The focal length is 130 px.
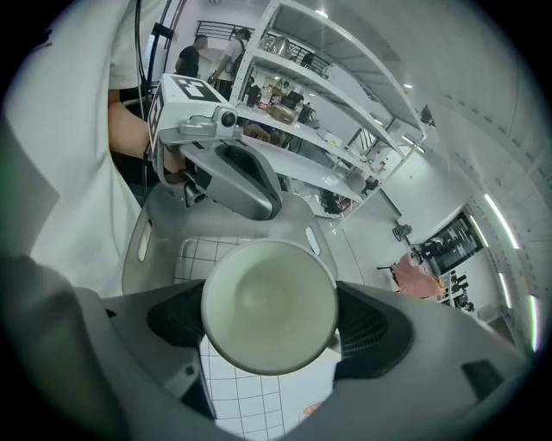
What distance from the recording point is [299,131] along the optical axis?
933 millimetres

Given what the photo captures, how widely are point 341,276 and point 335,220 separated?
1.034 metres

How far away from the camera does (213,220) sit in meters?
0.421

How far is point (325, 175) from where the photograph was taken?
1663 mm

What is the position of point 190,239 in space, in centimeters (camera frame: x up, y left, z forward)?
(-7.8, 28.9, 39.5)

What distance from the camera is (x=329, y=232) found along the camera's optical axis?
1976 mm

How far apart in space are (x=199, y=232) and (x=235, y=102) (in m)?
0.892

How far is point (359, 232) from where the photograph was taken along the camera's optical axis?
233.9 cm

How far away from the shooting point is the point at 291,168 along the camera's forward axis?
4.522ft

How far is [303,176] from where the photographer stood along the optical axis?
137.5cm

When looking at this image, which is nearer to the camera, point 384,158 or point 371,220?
point 384,158

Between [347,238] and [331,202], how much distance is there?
69.7 centimetres

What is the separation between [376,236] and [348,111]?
8.915ft

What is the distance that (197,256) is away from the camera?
377mm

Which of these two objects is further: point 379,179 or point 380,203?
point 380,203

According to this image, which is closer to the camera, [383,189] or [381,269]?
[381,269]

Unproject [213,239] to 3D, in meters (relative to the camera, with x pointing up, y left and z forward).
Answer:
(-0.077, 0.216, 0.432)

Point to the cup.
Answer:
[269,309]
